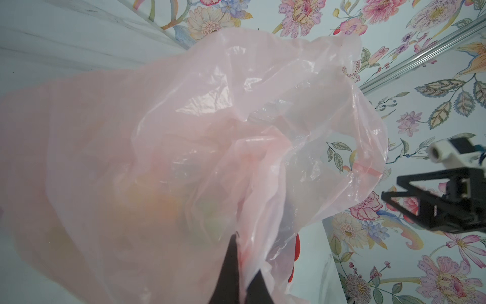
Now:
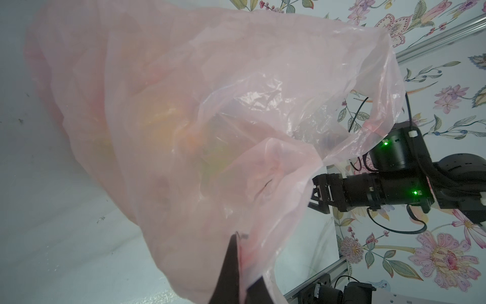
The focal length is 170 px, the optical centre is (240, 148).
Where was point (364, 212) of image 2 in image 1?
[361, 244]
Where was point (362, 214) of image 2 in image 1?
[360, 246]
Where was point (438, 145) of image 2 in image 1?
[412, 166]
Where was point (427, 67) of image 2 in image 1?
[384, 98]
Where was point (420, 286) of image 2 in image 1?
out of view
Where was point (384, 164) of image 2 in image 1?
moved
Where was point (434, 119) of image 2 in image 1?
[402, 143]
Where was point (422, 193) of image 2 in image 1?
moved
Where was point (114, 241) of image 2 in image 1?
out of view
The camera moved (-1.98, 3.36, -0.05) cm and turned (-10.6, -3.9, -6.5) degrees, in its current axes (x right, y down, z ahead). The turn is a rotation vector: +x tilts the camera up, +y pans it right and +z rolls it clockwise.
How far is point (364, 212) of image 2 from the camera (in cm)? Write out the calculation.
Match in image 1: (361, 244)
Lens distortion: small, but non-square pixels can throw off triangulation
Depth by eye ≈ 70.2 cm
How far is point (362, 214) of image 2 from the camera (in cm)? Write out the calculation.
Match in image 1: (360, 246)
Lens distortion: small, but non-square pixels can throw off triangulation
Depth by eye ≈ 70.6 cm
